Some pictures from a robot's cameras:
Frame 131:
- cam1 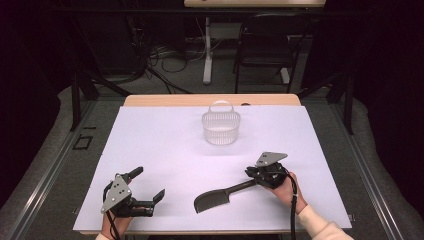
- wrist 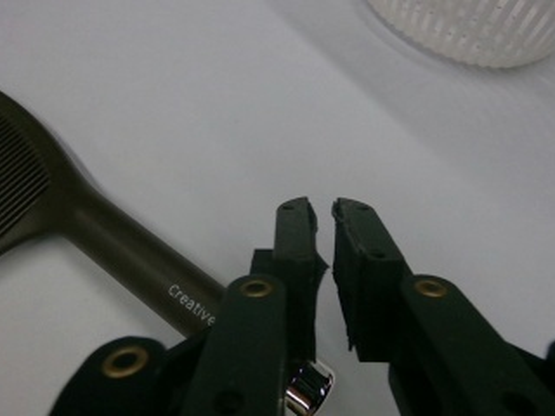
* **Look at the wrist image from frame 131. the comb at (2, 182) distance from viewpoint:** 141 millimetres
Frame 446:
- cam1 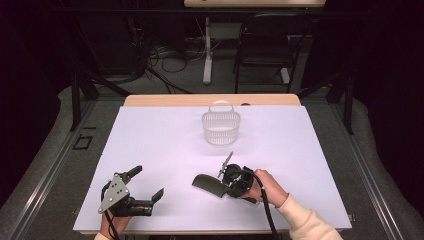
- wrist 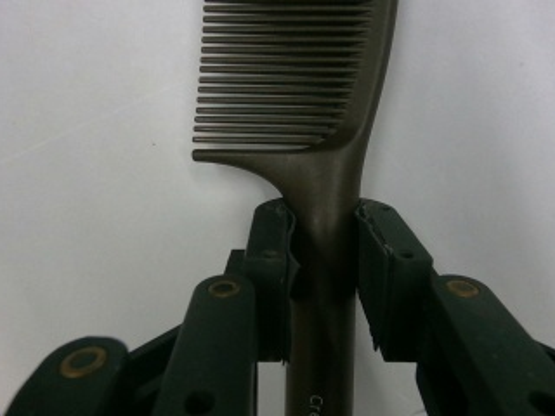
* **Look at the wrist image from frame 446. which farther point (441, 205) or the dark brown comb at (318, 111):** Point (441, 205)
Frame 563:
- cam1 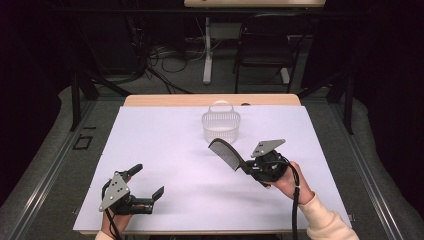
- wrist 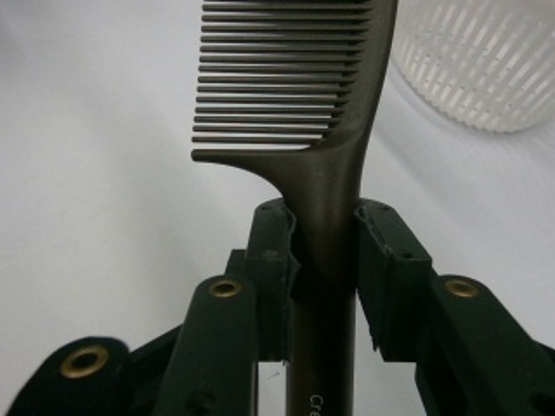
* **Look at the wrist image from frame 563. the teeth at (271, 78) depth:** 92 millimetres
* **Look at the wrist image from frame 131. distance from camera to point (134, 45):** 193 millimetres
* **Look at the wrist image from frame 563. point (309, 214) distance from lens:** 91 millimetres
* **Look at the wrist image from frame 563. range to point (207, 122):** 96 millimetres
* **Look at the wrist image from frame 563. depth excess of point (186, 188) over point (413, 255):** 148 millimetres
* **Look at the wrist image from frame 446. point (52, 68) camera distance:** 114 millimetres
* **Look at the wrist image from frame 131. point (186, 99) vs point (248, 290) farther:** Point (186, 99)
